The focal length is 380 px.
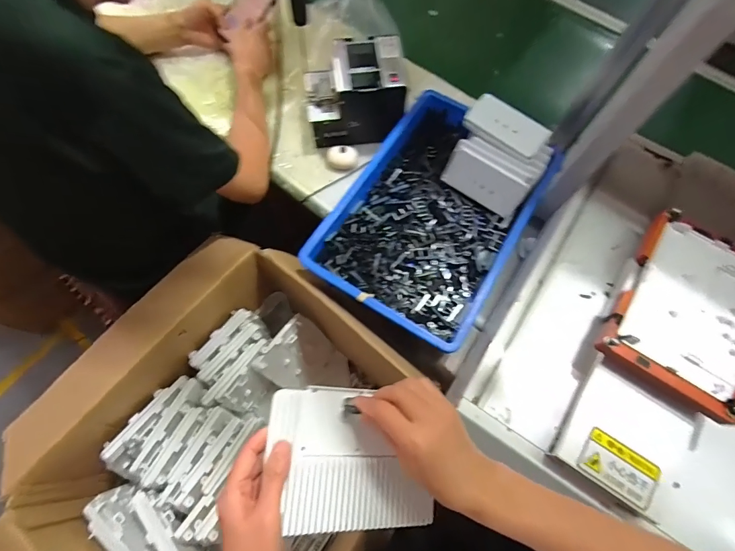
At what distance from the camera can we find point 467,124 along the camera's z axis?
67.2cm

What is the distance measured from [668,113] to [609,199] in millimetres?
654

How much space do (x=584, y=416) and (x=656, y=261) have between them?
0.21 meters

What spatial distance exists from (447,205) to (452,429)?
1.535 feet

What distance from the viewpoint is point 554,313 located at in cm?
52.6

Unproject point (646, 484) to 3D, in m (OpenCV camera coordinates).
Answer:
(0.306, 0.230, 0.417)

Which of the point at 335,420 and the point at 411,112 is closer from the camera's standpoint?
the point at 335,420

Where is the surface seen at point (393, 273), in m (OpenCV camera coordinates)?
(0.045, -0.004, 0.668)

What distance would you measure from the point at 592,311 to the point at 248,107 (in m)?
0.70

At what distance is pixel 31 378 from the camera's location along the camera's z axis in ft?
4.03

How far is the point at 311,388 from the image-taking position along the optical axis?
38.9 cm

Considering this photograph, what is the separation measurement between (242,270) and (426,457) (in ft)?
1.48

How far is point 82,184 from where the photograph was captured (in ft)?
2.20

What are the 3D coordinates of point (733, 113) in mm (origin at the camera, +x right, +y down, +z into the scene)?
(902, -398, 935)

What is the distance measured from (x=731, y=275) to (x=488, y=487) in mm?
405

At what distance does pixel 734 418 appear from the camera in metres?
0.41

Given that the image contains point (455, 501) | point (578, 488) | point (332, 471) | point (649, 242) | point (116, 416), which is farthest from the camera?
point (116, 416)

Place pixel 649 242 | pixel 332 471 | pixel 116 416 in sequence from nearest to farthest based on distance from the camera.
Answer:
pixel 332 471 → pixel 649 242 → pixel 116 416

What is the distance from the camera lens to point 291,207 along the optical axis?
986 millimetres

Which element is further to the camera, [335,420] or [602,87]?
[602,87]

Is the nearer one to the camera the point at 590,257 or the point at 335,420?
the point at 335,420

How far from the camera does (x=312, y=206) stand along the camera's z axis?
74.7cm

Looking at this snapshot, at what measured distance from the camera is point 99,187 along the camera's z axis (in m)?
0.69
